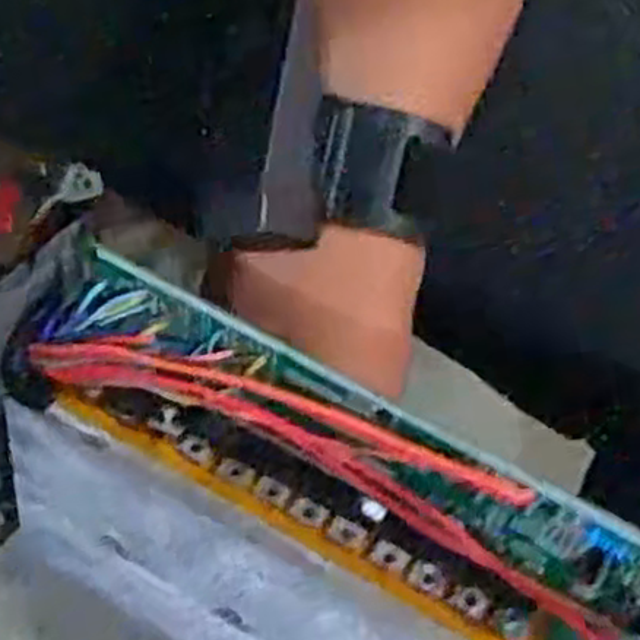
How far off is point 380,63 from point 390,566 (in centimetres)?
14.8

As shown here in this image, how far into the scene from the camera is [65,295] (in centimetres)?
30.4

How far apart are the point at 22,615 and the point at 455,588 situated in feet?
1.392

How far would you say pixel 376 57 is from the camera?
0.323 metres

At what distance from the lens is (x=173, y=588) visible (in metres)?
0.295

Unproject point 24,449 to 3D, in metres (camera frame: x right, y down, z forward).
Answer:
(-0.082, 0.036, 0.290)

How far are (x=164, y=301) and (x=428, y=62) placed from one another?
11.3cm

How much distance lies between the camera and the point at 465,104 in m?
0.343

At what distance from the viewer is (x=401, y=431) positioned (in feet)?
0.903

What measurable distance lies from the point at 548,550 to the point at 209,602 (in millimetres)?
92

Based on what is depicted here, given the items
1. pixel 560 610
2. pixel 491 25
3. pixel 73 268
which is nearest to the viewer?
pixel 560 610

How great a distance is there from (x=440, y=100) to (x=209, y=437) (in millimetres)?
127

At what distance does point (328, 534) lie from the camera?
0.288 m

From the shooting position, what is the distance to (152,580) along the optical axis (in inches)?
11.73

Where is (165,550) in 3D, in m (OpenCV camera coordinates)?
(-0.042, 0.062, 0.283)

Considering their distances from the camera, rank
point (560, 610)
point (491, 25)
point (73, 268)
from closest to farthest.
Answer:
point (560, 610), point (73, 268), point (491, 25)

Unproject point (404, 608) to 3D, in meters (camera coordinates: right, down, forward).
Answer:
(0.022, 0.075, 0.273)

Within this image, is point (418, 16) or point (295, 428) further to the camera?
point (418, 16)

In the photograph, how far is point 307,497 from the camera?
0.957ft

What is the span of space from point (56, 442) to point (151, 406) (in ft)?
0.106

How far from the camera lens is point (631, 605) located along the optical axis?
0.871 ft

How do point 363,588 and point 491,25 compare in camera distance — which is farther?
point 491,25
